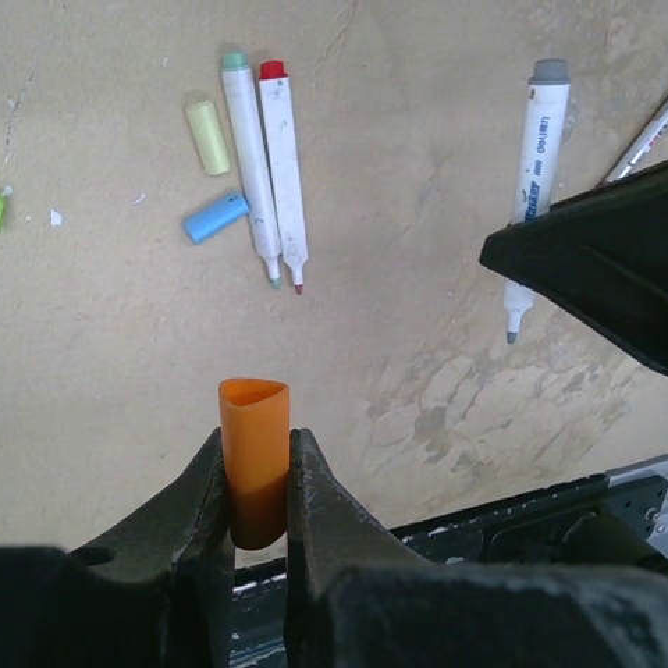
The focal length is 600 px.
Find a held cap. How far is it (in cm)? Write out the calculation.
Pixel: (255, 458)
Edge pixels: (254, 379), (254, 550)
Size in the image = 550 - 379 = 171 px
Real size ≈ 3.1 cm
Distance = focal length × real size / size in the image = 600 × 3.1 / 171 = 10.9 cm
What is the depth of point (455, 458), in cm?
42.6
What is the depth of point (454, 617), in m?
0.032
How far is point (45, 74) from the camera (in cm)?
23.6
